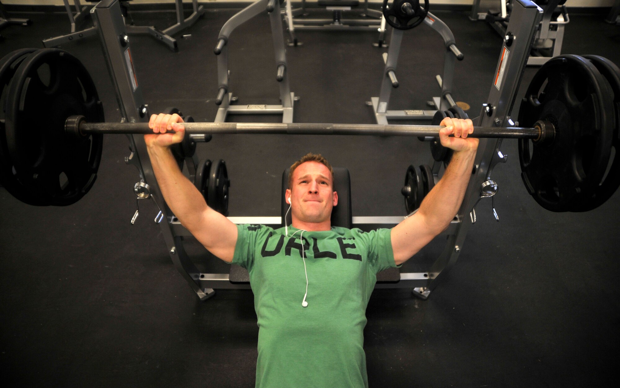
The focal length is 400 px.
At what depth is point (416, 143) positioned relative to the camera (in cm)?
307

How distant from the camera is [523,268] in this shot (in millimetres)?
2180

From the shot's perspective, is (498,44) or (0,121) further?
(498,44)

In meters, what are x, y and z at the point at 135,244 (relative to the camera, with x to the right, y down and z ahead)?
(-1.01, 0.29, 2.31)

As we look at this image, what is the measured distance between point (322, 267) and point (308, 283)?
78mm

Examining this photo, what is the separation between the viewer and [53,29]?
185 inches

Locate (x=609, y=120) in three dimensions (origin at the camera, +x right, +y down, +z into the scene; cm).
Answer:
(86, -21, 115)

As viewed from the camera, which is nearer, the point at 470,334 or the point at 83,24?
the point at 470,334

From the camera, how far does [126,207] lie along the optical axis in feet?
8.34

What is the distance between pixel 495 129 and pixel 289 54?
3.32 meters

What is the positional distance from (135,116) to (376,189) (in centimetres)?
164

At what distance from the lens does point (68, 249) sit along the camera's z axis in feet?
7.48

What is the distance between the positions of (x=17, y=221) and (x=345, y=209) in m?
2.03

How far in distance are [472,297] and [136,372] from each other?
1.65 meters

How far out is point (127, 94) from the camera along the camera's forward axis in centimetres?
144

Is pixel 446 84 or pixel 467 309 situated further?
pixel 446 84

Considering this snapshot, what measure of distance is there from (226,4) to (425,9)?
10.9ft

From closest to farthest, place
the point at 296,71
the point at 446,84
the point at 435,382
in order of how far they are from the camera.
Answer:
the point at 435,382 → the point at 446,84 → the point at 296,71

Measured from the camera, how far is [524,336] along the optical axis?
1.90 m

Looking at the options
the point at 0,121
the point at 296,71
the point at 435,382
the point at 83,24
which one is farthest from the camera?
the point at 83,24

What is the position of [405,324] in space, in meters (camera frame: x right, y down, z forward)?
(0.47, 0.63, 1.95)

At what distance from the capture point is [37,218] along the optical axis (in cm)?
247

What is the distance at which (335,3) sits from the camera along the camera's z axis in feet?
13.5
